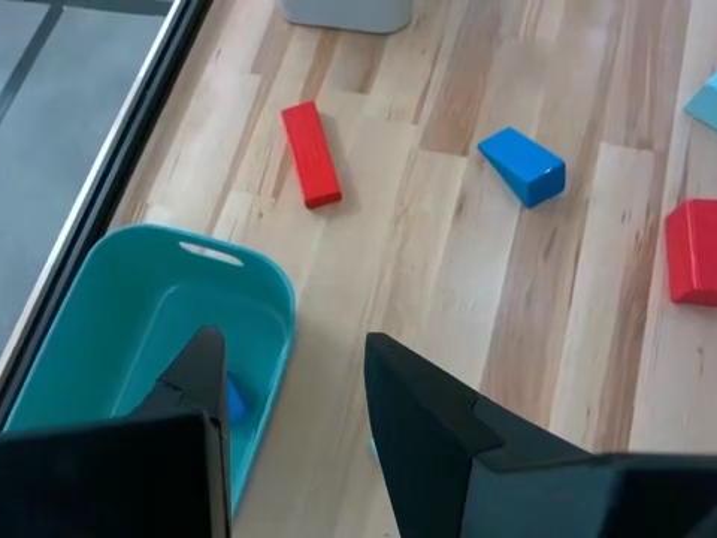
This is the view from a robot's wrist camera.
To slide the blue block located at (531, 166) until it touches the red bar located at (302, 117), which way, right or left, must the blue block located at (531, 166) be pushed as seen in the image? left
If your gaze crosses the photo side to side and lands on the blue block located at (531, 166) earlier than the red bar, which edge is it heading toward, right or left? left
